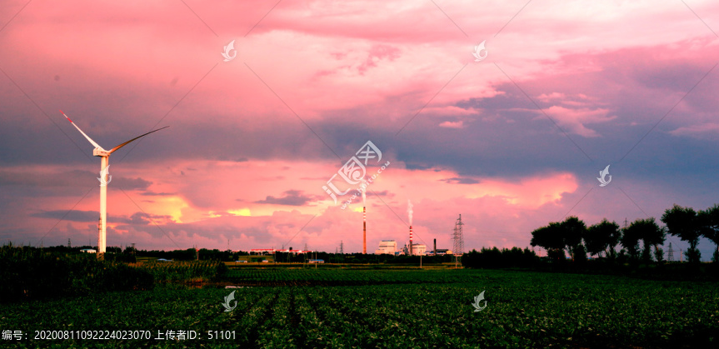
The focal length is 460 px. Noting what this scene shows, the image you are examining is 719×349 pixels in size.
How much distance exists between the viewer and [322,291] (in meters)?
49.3

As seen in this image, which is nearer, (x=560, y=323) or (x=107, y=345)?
(x=107, y=345)

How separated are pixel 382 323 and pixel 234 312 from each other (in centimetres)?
1156

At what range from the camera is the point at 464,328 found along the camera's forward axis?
23.5 m

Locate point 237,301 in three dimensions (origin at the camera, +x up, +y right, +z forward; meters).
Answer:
(-10.39, -9.93, 37.64)

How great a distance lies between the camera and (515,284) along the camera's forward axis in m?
61.0

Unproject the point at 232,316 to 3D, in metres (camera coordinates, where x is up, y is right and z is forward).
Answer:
(-8.97, -7.98, 29.06)

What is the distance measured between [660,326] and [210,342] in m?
22.7

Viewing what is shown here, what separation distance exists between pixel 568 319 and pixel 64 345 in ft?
83.1

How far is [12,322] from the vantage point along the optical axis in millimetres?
26038

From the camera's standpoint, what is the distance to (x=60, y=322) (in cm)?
2575

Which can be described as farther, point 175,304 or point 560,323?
point 175,304

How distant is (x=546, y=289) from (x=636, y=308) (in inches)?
734

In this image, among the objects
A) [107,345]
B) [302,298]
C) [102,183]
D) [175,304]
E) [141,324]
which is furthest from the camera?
[102,183]

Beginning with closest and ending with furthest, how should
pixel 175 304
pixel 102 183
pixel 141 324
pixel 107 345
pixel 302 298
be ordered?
pixel 107 345
pixel 141 324
pixel 175 304
pixel 302 298
pixel 102 183

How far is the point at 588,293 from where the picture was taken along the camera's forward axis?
4535 centimetres

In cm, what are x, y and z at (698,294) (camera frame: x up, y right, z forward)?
(-1115, 3149, 4327)

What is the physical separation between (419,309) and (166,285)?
49595 mm

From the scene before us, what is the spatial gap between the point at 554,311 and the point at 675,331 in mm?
7146

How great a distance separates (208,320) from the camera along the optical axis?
87.9 feet

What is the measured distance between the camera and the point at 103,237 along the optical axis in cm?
5789

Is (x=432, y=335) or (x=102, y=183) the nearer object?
(x=432, y=335)

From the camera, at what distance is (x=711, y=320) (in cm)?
2549
